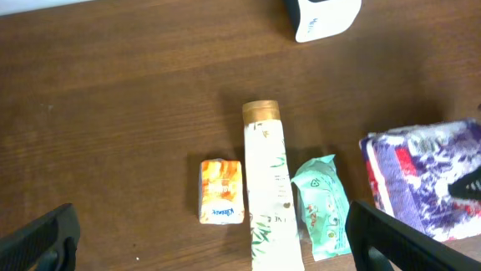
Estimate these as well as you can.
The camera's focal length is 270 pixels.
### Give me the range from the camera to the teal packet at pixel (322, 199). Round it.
Approx. 0.31 metres.

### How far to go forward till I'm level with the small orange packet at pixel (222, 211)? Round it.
Approx. 0.18 metres.

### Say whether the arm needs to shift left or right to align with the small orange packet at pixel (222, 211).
Right.

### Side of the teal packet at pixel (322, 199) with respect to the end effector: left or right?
Right.

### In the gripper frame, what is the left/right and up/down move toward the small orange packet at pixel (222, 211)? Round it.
Right: 0.01 metres, then down: 0.17 metres.

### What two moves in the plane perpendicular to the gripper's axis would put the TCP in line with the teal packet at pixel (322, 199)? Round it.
Right: 0.13 metres, then down: 0.15 metres.

